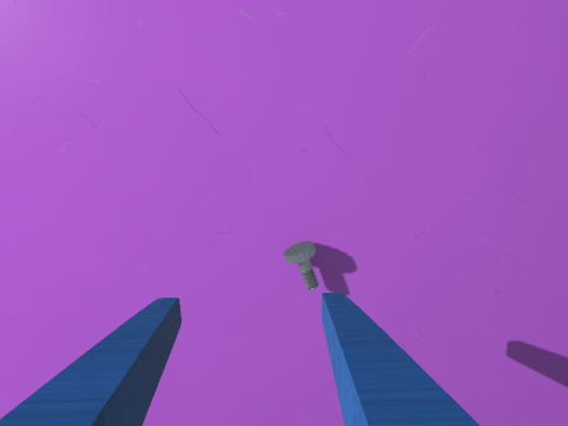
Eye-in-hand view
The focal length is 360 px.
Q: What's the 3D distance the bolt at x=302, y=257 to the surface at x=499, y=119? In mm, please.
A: Roughly 138 millimetres.
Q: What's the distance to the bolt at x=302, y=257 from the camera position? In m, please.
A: Its depth is about 0.210 metres.
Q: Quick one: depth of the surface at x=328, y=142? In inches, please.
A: I'd say 8.3 inches.
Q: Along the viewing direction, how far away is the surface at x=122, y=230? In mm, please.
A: Somewhere near 227 millimetres.
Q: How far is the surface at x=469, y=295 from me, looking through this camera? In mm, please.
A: It's 236 millimetres away.
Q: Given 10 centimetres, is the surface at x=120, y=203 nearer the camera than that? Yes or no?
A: No
